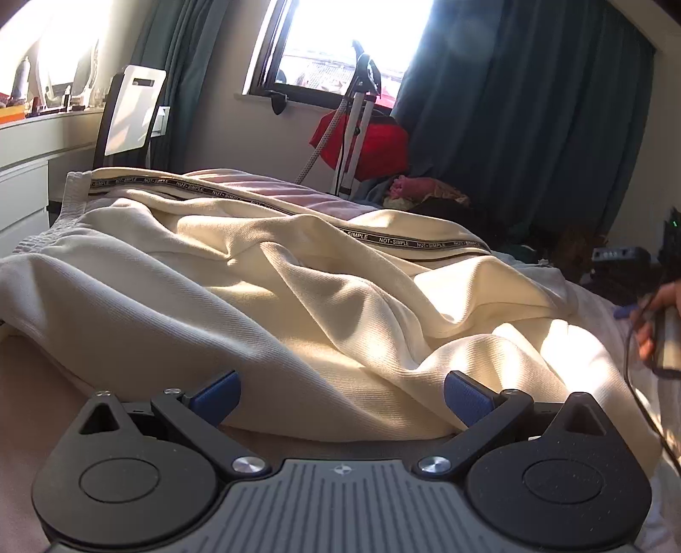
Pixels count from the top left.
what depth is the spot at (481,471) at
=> Approximately 6 centimetres.
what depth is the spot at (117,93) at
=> Approximately 72 centimetres.
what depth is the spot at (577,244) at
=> Approximately 138 centimetres.
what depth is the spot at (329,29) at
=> Approximately 129 centimetres.
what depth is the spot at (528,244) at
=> Approximately 121 centimetres.
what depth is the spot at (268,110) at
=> Approximately 144 centimetres.
